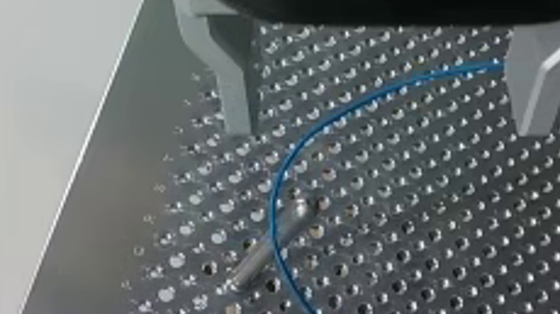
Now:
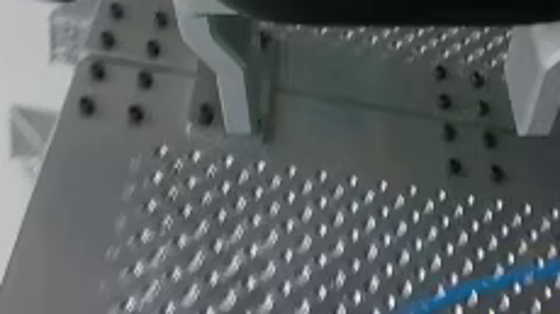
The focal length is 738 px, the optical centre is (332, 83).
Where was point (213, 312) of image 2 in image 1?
[285, 64]
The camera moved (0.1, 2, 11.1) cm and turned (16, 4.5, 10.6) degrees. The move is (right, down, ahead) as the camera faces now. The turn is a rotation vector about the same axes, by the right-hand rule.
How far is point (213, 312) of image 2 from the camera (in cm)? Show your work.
In image 1: (285, 64)
Lens distortion: small
Without the rotation = (285, 64) rotated by (-16, -4.5, -10.6) degrees = (241, 289)
Shift in x = 241 - 213 = 28 px
Pixels from centre = 241 - 332 = -91 px
Depth = (focal length * move right - pixels from centre * move ahead) / shift = (738 * 0.1 - (-91) * 11.1) / 28 = (73.8 - (-1010.1)) / 28 = 1083.9 / 28 = 38.7 cm
